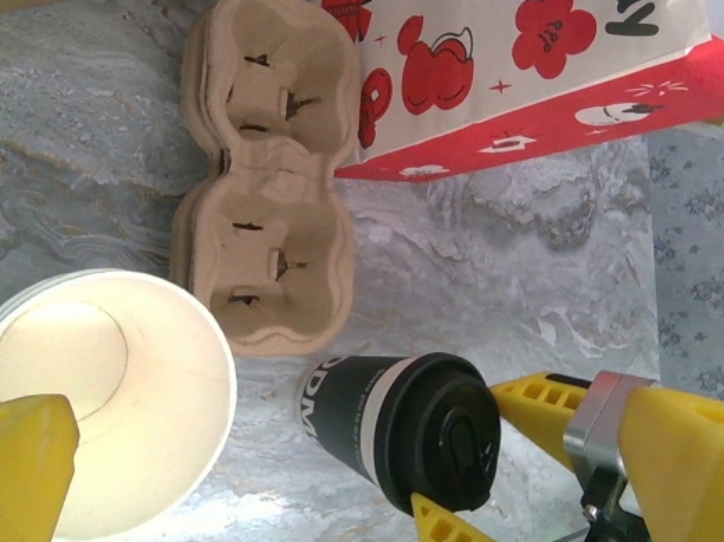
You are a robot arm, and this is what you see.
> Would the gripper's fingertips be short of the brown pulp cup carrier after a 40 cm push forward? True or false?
False.
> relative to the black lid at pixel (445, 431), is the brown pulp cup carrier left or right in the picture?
Left.
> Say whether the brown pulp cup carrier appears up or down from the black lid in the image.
Up.
